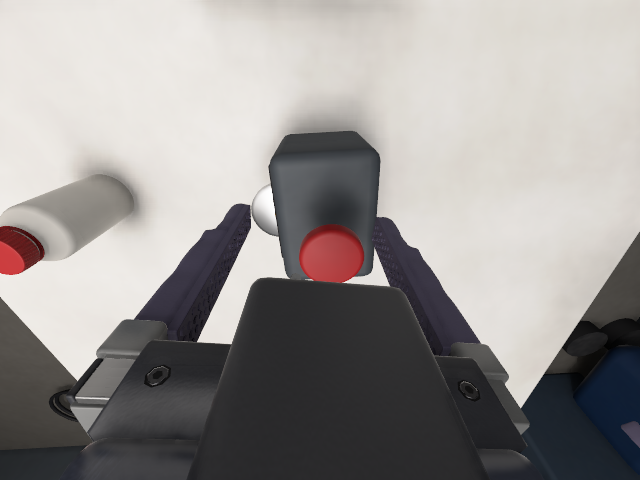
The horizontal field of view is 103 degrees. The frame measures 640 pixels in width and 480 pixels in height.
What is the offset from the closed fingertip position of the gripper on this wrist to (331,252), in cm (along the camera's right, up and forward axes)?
(1.3, -2.1, 2.7)

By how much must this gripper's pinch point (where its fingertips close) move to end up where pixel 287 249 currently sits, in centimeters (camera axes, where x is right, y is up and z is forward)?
(-2.9, -2.1, 9.4)

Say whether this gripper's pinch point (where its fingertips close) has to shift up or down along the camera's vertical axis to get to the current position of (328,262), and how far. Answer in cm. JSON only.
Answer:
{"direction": "down", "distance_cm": 2.9}

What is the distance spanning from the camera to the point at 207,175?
0.349m

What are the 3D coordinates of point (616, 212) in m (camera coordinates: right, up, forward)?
(0.461, 0.043, 0.397)

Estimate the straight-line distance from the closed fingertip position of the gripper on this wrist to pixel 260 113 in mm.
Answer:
215

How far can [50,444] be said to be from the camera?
2477 mm

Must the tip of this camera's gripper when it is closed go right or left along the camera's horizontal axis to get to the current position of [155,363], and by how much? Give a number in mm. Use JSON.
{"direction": "left", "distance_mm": 31}

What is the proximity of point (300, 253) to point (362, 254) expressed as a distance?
0.158ft

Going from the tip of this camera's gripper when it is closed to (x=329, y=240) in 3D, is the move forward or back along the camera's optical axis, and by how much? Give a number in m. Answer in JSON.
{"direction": "forward", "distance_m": 0.022}

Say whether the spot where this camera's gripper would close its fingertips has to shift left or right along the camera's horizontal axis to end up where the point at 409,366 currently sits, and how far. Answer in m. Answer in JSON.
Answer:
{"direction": "right", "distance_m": 0.017}

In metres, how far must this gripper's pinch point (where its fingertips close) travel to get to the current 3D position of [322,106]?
0.208

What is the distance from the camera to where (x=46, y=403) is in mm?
2118

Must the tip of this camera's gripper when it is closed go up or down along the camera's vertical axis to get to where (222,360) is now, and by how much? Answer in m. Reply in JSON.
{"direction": "down", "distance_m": 0.039}

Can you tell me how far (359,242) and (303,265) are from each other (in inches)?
1.86

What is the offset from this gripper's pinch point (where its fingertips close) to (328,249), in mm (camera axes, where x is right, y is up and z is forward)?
(11, -19, 26)

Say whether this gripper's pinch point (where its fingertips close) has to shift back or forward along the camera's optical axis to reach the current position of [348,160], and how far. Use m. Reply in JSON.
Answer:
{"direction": "forward", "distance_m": 0.050}

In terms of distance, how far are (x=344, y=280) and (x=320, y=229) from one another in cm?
4.9

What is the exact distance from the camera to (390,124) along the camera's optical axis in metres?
0.323

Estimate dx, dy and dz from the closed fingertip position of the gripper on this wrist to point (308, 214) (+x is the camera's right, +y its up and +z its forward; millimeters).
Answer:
(-6, 12, 73)
